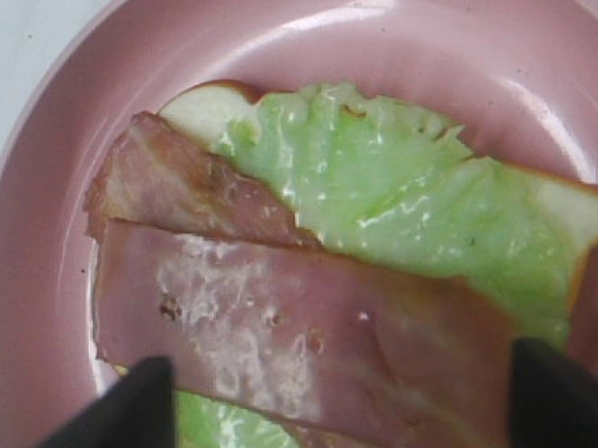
Measure the gap from the fingertips to the top bacon strip located at (x=303, y=342). Use inches. Reply in plain English.
The separation between the fingertips and the top bacon strip located at (x=303, y=342) measures 2.1 in.
